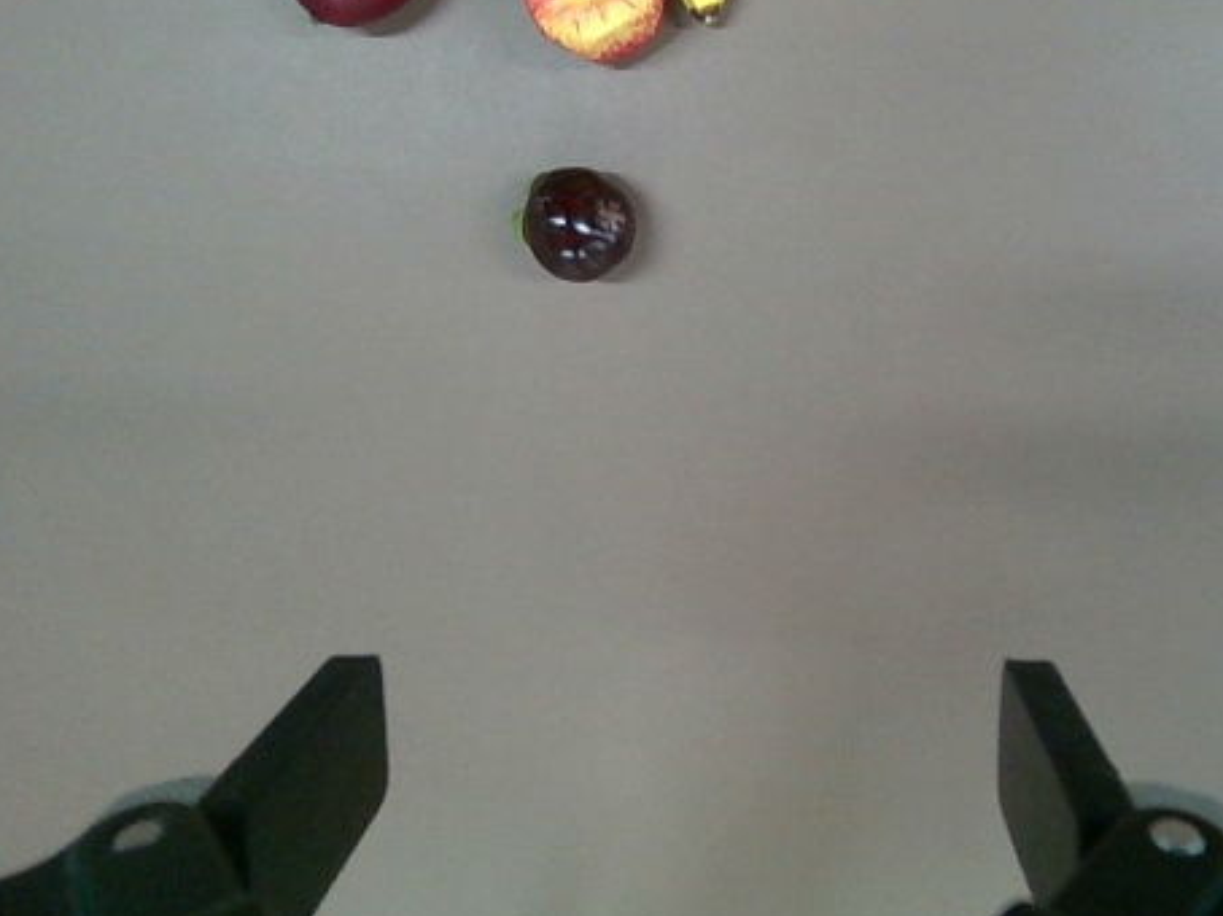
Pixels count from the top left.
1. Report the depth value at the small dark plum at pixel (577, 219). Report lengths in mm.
Approx. 546mm
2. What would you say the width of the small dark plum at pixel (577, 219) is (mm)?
Approx. 59mm
